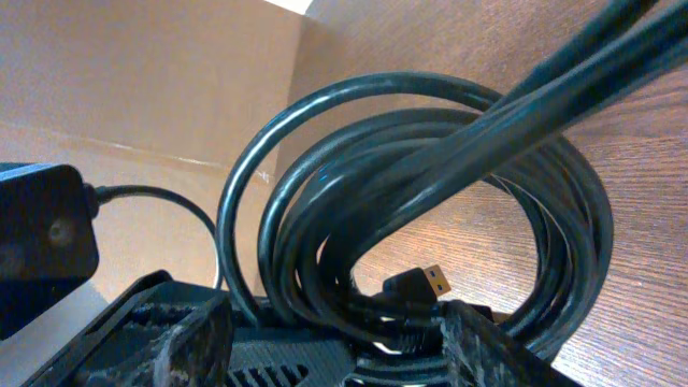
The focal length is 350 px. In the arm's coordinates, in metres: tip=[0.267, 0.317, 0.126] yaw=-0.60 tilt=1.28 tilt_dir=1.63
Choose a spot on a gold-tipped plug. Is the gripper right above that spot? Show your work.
Gold-tipped plug: pixel (424, 282)
Spot straight below the gripper: (630, 334)
Error right in the picture ≈ -0.016 m
Error up in the picture ≈ 0.017 m
Picture right, in the arm's axes = (cos(yaw), sin(yaw)) = (cos(-0.60), sin(-0.60)) = (0.825, -0.565)
Picture up, in the arm's axes = (-sin(yaw), cos(yaw)) = (0.565, 0.825)
Move = error right × picture right + error up × picture up = -0.016 × (0.825, -0.565) + 0.017 × (0.565, 0.825) = (-0.004, 0.023) m
Goal = tip + move = (0.267, 0.317) + (-0.004, 0.023) = (0.263, 0.340) m
Length of the move = √((-0.004)² + 0.023²) = 0.023 m
Lined up (within 0.02 m)? 0.023 ≥ 0.02, so no
